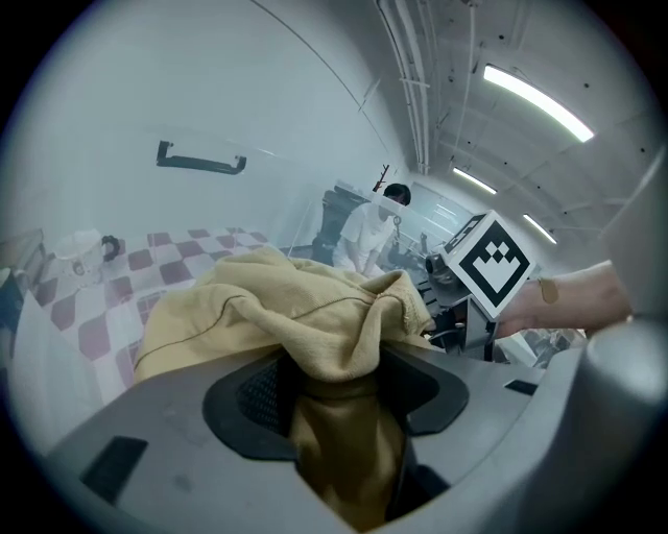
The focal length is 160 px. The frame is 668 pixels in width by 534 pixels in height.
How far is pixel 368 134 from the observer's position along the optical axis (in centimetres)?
190.2

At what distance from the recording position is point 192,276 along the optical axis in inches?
11.09

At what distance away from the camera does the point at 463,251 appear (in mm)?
106

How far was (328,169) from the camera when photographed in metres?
1.782

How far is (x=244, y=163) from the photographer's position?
265 mm

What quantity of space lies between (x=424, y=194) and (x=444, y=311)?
5.459 meters

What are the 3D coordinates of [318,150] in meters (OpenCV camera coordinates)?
(-0.199, -1.258, 1.492)

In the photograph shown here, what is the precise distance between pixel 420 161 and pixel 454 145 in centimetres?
101.7

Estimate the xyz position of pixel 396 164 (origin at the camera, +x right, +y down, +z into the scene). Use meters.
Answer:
(1.377, -2.387, 3.202)

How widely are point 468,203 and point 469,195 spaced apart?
0.852 feet

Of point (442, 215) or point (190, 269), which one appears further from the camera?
point (442, 215)

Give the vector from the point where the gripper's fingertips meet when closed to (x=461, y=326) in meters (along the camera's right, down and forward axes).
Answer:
(0.113, 0.006, 0.014)

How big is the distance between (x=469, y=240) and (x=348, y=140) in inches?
89.01

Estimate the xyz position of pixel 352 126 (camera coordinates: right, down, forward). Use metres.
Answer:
(0.189, -1.752, 1.600)

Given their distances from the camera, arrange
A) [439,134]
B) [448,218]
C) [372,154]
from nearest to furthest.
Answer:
[372,154] < [439,134] < [448,218]

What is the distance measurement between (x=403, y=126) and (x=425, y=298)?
3873 millimetres

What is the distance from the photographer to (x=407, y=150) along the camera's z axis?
326.9cm

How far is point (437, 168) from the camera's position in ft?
12.889

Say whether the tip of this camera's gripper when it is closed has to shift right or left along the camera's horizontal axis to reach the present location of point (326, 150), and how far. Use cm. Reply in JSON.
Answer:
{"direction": "left", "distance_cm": 13.3}

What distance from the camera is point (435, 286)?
0.151 metres

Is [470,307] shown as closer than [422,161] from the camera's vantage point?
Yes

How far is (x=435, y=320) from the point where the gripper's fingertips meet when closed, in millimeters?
91

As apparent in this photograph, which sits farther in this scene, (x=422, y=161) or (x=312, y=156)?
(x=422, y=161)

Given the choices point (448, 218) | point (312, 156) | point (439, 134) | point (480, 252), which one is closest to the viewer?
point (480, 252)

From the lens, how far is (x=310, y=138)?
1.314 metres

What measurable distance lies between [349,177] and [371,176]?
2.432 ft
